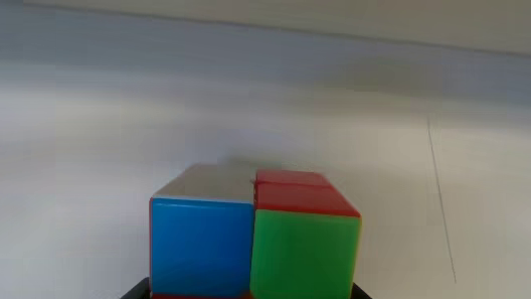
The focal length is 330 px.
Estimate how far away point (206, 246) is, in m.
0.074
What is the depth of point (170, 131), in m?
0.178
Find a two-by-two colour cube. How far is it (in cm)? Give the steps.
Location: (254, 231)
Endpoints: (151, 263), (354, 262)
Apparent span = sqrt((354 - 151)^2 + (263 - 262)^2) = 203 px
True span ≈ 4.6 cm
Distance = focal length * true span / apparent span = 330 * 4.6 / 203 = 7.5 cm
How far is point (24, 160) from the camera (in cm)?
16.3
